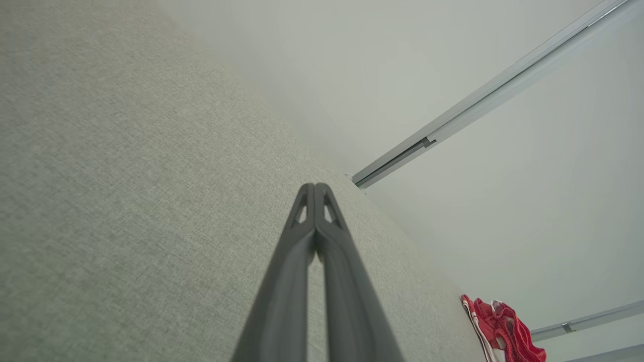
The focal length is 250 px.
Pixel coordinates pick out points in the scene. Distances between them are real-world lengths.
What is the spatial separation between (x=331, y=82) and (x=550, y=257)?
3.151 feet

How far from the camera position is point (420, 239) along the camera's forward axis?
2.930ft

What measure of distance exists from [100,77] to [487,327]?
2.363ft

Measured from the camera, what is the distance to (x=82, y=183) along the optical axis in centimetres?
15.6

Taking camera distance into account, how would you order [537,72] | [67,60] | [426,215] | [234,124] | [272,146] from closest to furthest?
[67,60]
[234,124]
[272,146]
[537,72]
[426,215]

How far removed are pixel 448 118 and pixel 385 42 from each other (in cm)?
26.4

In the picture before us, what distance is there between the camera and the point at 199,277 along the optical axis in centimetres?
17.6

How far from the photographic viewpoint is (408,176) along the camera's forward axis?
0.776 m

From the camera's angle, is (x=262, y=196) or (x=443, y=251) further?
(x=443, y=251)

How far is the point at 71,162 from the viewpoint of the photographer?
0.518ft

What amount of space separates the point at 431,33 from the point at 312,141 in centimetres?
41.5

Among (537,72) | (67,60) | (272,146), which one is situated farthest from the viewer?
(537,72)

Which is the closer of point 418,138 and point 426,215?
point 418,138

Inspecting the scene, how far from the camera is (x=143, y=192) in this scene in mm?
180

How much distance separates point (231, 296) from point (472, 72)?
69.3 cm

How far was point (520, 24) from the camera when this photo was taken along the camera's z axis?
1.744 feet

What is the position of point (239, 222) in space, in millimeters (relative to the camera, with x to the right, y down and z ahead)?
(-75, 46, 224)

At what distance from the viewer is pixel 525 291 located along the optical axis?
0.928m

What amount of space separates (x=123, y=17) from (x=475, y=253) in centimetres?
110.6

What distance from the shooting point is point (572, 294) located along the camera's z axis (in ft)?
2.934

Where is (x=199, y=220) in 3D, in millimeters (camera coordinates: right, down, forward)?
(-98, 39, 199)

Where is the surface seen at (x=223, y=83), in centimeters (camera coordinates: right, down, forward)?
(-13.9, -12.8, 35.1)
